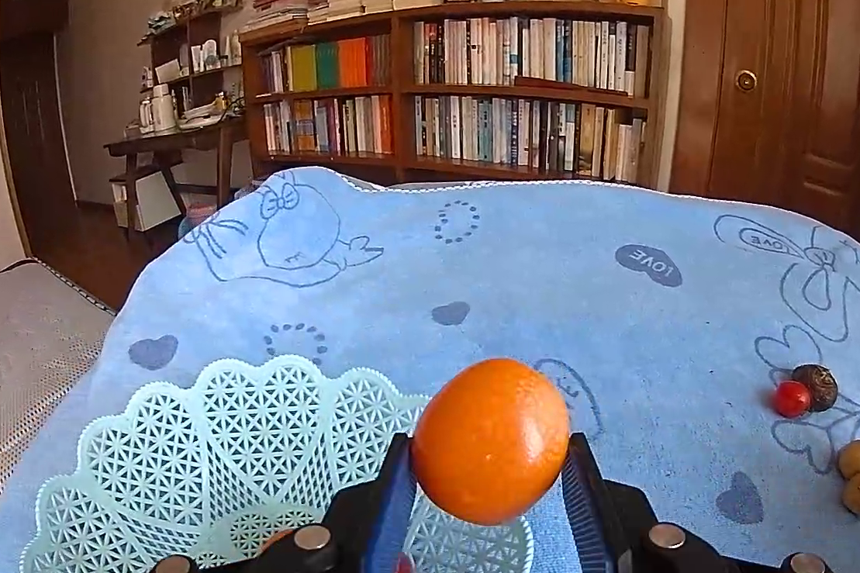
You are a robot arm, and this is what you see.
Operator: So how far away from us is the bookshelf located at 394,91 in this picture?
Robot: About 142.4cm
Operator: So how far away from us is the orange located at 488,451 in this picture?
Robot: About 10.4cm
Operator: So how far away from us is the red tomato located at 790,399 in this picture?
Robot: About 28.0cm
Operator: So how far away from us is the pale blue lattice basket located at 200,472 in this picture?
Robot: About 21.3cm
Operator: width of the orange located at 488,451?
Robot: About 4.0cm
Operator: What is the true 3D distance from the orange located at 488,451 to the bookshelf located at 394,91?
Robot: About 158.0cm
